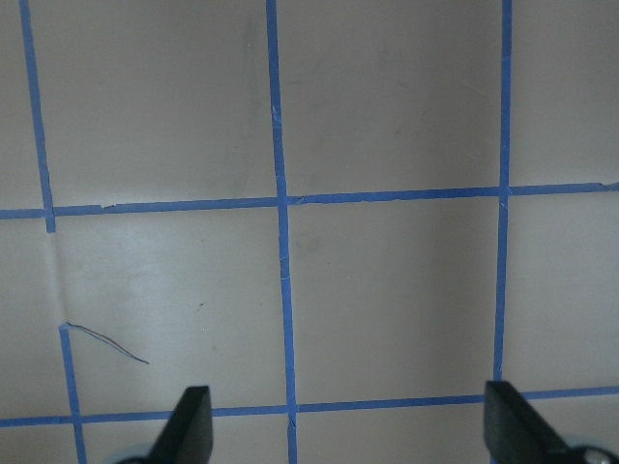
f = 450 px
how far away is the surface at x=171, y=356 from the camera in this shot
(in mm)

That's 504 millimeters.

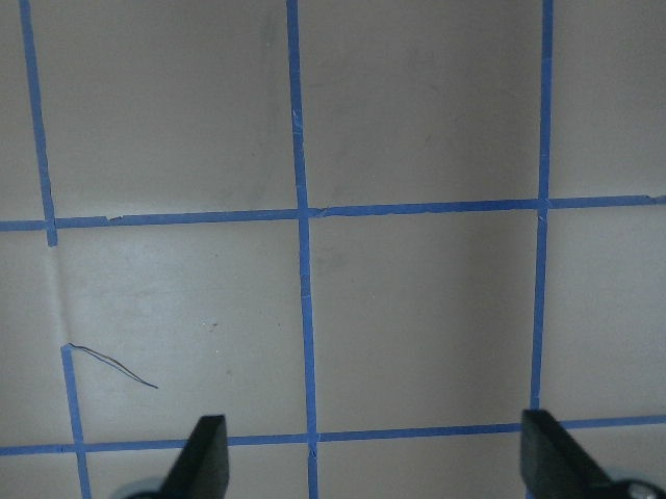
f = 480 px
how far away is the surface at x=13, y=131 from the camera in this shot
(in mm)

That's 454 millimeters.

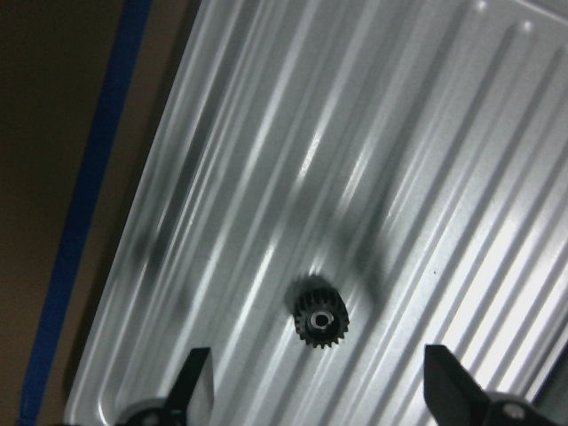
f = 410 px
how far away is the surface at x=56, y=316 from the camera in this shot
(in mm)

That's 175 millimeters.

